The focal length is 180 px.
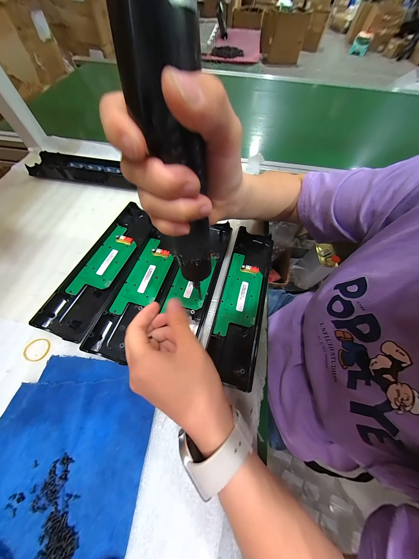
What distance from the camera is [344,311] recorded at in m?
0.229

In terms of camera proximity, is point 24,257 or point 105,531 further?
point 24,257

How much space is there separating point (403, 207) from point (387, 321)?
0.127 metres

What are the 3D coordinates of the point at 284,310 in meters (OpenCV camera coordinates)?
(0.171, 0.071, 0.405)

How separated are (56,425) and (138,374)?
150mm

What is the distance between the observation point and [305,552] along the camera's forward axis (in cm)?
13.4

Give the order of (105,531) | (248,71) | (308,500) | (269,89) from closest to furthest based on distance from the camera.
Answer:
1. (105,531)
2. (308,500)
3. (269,89)
4. (248,71)

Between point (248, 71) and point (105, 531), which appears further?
point (248, 71)

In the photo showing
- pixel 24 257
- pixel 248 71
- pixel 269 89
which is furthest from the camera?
pixel 248 71

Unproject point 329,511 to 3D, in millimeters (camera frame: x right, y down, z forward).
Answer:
(374, 724, 554)

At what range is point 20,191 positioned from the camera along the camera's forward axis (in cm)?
36.5

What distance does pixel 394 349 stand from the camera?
18.3cm

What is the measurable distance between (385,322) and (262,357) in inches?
5.67

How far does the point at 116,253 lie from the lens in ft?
0.965

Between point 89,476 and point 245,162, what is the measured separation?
60.6 centimetres

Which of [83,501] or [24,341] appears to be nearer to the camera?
[83,501]

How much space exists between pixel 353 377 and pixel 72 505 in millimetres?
321

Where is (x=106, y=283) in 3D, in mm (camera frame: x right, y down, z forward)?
(-155, 6, 269)

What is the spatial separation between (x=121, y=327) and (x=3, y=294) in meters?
0.193

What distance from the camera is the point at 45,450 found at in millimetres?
186

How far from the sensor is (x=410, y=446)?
5.94 inches

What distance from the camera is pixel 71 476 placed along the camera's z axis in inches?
6.99

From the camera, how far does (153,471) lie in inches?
7.25
